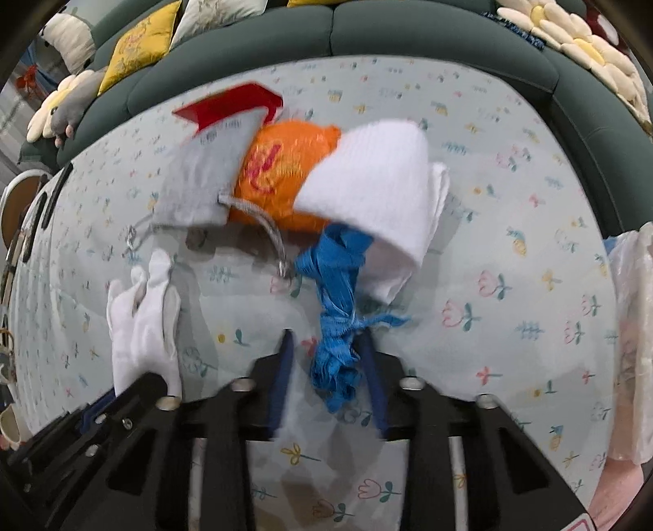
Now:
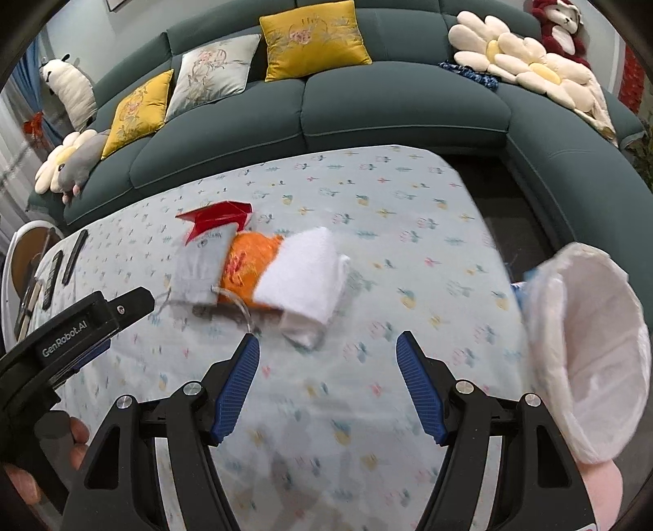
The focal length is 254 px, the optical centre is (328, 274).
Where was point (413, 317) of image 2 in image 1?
[525, 270]
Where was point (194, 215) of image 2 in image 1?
[199, 108]
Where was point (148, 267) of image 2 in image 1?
[131, 188]
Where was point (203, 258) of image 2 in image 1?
[207, 157]
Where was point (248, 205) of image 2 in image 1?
[278, 98]
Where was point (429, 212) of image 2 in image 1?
[521, 141]
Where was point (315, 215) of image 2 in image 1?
[379, 115]
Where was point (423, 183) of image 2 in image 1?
[506, 108]
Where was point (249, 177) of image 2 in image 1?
[277, 75]
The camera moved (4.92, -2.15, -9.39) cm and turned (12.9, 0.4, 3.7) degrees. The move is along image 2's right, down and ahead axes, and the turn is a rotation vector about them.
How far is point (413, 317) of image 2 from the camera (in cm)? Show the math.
In image 1: (525, 270)
Lens distortion: too large to triangulate
Depth ≈ 21.8 cm
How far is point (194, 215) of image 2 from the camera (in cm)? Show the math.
In image 1: (199, 108)
Lens distortion: too large to triangulate
Depth ≈ 28.9 cm
